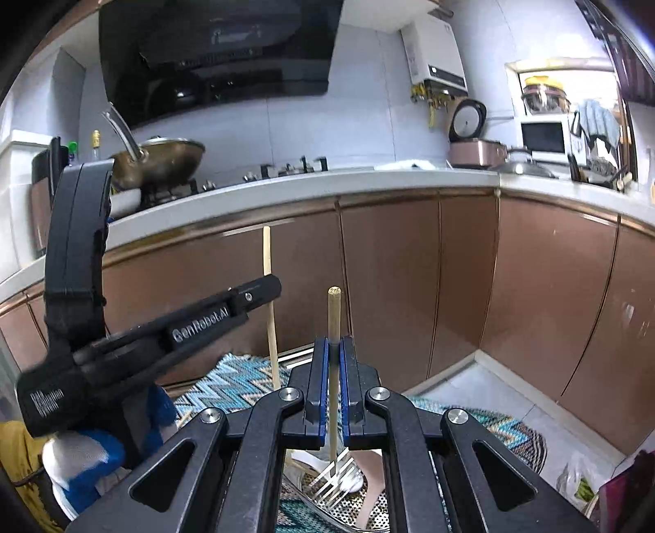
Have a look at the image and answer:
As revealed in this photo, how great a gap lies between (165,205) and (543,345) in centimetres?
111.2

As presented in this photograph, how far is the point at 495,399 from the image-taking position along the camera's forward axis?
75.7 centimetres

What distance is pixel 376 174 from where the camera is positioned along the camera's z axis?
49.8 cm

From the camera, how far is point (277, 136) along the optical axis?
88.5 cm

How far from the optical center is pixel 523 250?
64.9 centimetres

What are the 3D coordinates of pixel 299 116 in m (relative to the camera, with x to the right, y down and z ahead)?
(-0.140, -0.676, 0.886)

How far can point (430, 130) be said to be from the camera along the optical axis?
1122 mm

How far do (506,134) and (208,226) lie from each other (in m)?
1.45

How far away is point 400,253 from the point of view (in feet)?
1.96

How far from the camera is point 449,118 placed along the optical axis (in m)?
1.01

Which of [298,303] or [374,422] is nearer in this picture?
[374,422]

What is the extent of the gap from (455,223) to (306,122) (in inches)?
28.52

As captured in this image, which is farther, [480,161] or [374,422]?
[480,161]

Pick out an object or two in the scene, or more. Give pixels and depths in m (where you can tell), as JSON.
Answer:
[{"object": "wok", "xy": [163, 158], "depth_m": 0.461}, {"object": "metal fork", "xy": [334, 483]}, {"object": "microwave", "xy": [542, 137]}]

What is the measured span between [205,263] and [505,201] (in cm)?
87.7

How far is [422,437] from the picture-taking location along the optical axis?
53mm

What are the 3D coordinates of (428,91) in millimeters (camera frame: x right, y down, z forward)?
(483, -960, 959)

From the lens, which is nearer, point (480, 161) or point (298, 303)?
point (298, 303)
